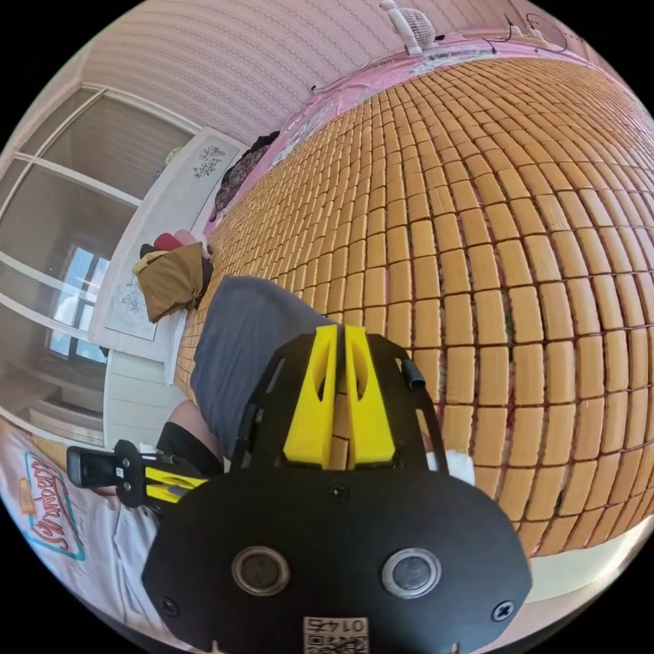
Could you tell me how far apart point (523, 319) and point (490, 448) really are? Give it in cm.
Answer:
9 cm.
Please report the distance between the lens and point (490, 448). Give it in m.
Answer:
0.10 m.
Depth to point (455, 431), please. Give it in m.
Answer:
0.12 m.
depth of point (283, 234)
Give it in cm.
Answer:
39 cm.
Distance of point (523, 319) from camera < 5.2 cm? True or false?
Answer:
False.
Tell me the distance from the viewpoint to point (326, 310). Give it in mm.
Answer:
236 mm.
